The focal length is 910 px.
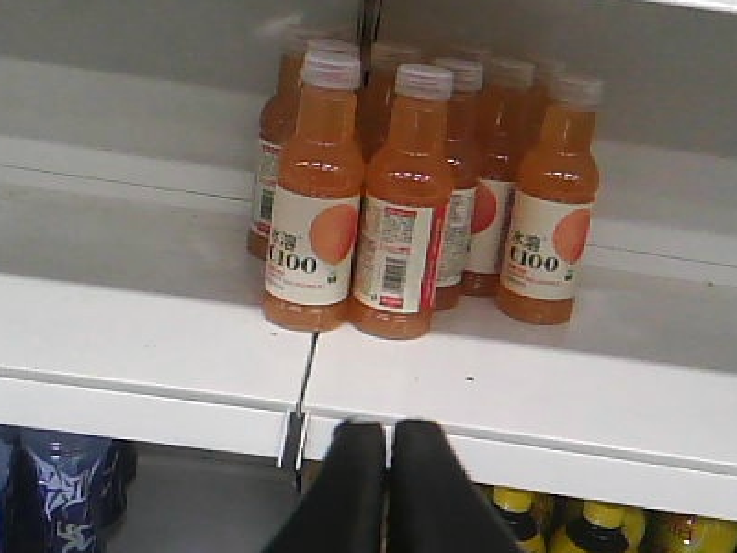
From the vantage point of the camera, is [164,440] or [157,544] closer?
[164,440]

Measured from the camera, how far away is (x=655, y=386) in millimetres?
662

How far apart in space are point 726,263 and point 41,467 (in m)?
0.645

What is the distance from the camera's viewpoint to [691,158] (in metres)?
0.844

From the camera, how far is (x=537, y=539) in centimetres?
68.9

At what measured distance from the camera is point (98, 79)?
842 mm

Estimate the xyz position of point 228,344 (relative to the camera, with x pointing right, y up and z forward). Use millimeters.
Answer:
(-97, -47, 638)

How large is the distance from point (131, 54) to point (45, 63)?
0.080 meters

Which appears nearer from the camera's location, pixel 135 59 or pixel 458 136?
pixel 458 136

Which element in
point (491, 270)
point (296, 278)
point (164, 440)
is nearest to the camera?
point (164, 440)

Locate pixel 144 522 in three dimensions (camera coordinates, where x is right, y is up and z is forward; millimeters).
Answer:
(-218, -240, 902)

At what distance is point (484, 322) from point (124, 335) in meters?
0.276

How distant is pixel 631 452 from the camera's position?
57.4cm

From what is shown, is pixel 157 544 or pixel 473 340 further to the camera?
pixel 157 544

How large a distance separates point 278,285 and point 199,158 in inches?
9.89

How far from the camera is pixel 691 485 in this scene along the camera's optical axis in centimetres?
57.0

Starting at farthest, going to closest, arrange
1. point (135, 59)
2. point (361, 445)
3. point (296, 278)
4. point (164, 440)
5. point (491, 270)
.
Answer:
point (135, 59), point (491, 270), point (296, 278), point (164, 440), point (361, 445)

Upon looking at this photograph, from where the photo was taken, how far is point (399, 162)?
636 mm

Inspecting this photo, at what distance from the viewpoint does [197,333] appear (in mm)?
646

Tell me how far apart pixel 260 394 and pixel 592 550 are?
28.5 centimetres

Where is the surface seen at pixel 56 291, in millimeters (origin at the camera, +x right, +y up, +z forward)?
(-230, -11, 680)

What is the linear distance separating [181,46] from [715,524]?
24.33 inches

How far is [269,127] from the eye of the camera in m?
0.752
